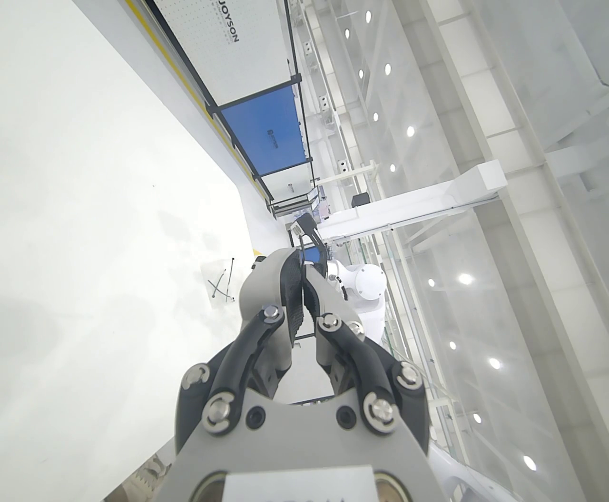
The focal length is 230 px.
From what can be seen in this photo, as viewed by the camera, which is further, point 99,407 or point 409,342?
point 409,342

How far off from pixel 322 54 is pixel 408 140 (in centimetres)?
293.0

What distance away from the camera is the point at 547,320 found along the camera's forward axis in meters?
2.581

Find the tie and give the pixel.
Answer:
(231, 271)

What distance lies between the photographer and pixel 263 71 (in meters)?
2.061

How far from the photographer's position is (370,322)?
45.4 cm

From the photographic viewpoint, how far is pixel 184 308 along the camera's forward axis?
13.69 inches

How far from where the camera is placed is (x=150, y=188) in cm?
34.2

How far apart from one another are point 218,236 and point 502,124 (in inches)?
163.64

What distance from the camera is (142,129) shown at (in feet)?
1.167

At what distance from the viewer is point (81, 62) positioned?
264mm

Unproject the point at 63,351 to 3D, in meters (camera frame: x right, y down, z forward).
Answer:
(-0.207, 0.074, 0.181)

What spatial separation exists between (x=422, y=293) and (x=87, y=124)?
17.524ft

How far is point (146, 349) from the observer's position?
0.859ft

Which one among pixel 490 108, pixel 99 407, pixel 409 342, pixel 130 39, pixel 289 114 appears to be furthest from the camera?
pixel 409 342

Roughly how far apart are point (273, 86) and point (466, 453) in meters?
6.546

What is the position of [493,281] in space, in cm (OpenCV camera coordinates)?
(285.5, 23.8, 316.0)
